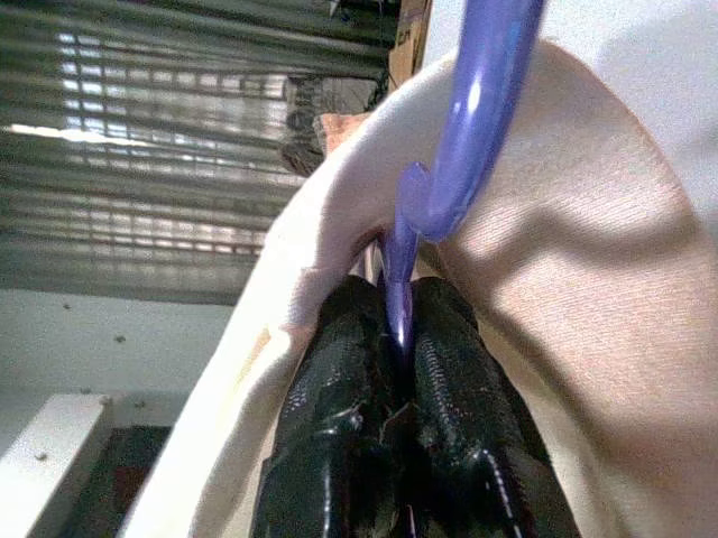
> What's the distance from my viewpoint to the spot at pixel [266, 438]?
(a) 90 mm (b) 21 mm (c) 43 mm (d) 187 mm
a
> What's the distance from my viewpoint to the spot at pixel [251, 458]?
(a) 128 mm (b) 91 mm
b
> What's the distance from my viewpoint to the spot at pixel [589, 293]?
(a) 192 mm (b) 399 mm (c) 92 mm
c
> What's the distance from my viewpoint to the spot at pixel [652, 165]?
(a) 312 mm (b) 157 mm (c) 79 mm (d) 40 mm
c
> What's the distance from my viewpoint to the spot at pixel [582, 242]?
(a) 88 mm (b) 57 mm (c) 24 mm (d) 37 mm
a
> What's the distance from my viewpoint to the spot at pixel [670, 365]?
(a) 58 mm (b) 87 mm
b
